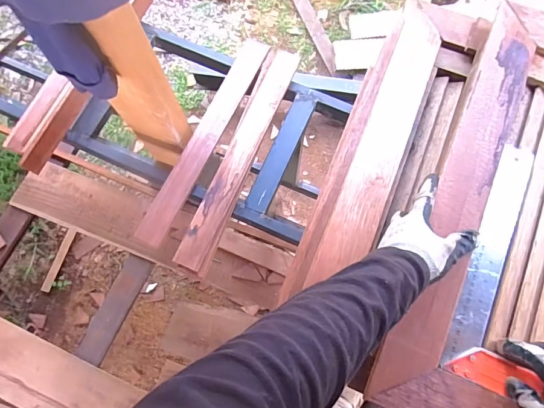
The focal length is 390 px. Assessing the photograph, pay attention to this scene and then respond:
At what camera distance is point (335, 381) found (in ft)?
1.04

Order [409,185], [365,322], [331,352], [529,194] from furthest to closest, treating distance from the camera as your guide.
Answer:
[409,185] → [529,194] → [365,322] → [331,352]

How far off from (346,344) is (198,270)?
1.997 feet

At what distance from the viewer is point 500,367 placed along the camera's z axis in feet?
1.45

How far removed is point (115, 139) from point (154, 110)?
1511mm

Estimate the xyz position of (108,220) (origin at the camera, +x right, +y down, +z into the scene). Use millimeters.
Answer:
(-560, 57, 1345)

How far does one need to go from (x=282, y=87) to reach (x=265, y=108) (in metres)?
0.07

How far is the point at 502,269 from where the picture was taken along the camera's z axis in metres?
0.48

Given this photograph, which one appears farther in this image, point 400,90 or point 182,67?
point 182,67

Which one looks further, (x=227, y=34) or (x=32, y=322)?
(x=227, y=34)

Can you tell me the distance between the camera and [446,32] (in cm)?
62.5

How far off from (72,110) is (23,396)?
842 millimetres

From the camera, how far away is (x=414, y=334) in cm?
44.5

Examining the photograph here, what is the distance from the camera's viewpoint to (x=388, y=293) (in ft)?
1.20

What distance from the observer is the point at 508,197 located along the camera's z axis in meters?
0.50

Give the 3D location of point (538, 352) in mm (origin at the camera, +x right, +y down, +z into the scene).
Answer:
(277, 154, 402)

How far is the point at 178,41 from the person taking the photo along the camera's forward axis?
111.2 cm

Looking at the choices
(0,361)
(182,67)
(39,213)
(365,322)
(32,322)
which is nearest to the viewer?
(365,322)

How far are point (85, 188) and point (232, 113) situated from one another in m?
0.68

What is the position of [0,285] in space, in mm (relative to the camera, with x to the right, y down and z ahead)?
(-1386, 414, 2013)

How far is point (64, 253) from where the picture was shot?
2.04m

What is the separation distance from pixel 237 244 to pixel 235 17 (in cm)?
169.1

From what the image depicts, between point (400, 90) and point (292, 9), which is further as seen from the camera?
point (292, 9)
